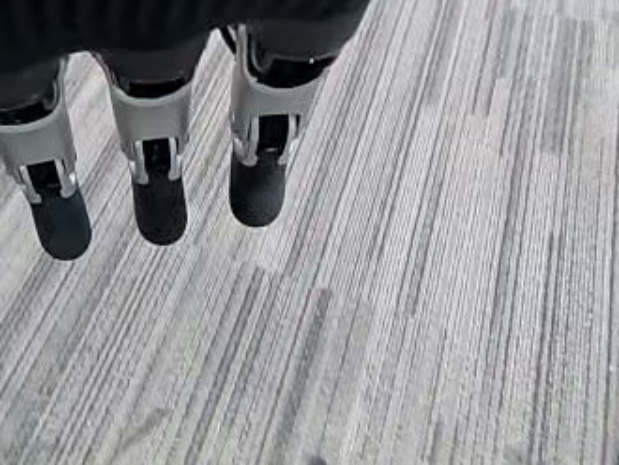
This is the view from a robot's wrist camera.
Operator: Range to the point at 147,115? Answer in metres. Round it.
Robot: ~0.12 metres
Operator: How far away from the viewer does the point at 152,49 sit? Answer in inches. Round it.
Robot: ~3 inches
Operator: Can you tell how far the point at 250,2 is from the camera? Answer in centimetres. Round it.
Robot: ~8 centimetres
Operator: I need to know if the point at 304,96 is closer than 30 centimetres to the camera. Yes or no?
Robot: Yes
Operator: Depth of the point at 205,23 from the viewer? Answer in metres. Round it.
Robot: ~0.08 metres
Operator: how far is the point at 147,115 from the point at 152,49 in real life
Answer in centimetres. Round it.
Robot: ~5 centimetres
